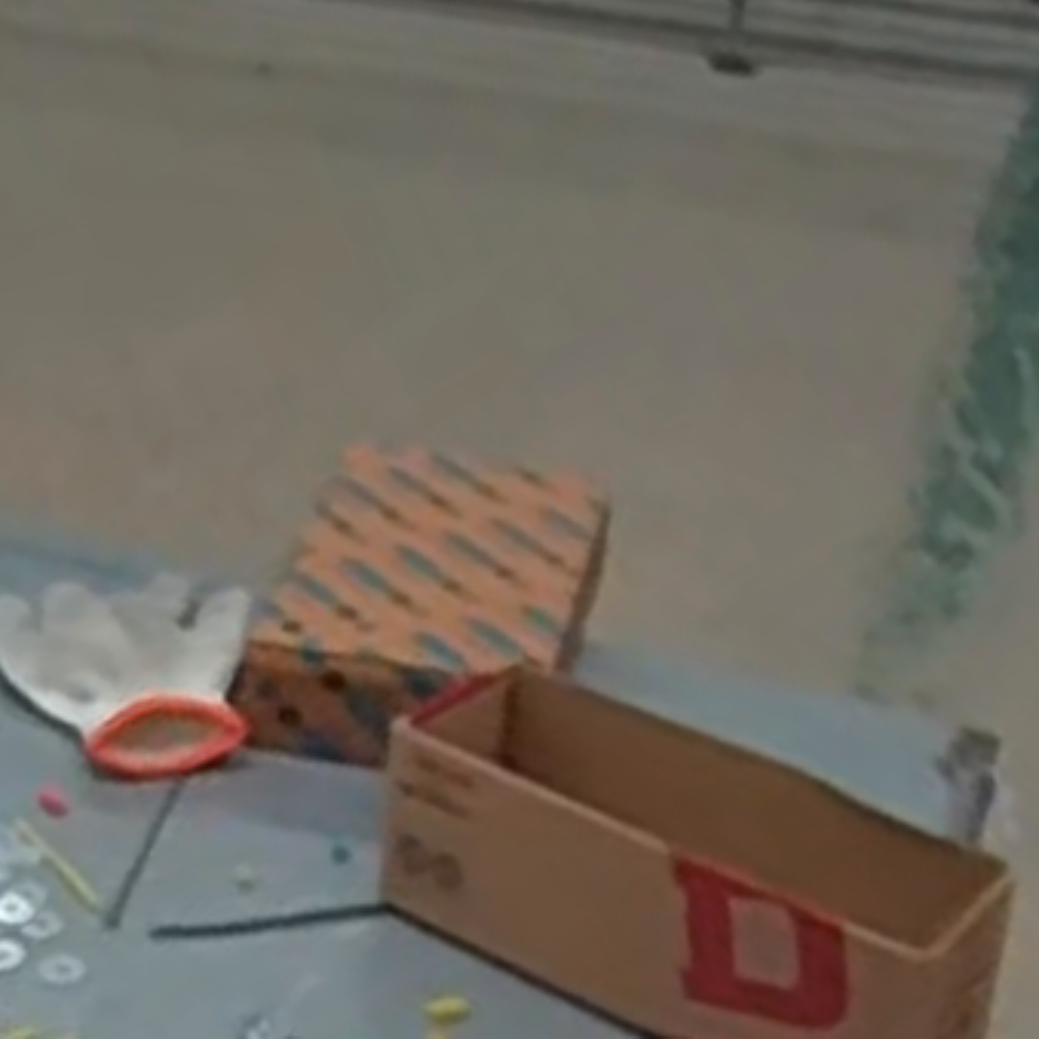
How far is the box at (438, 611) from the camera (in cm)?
109.9
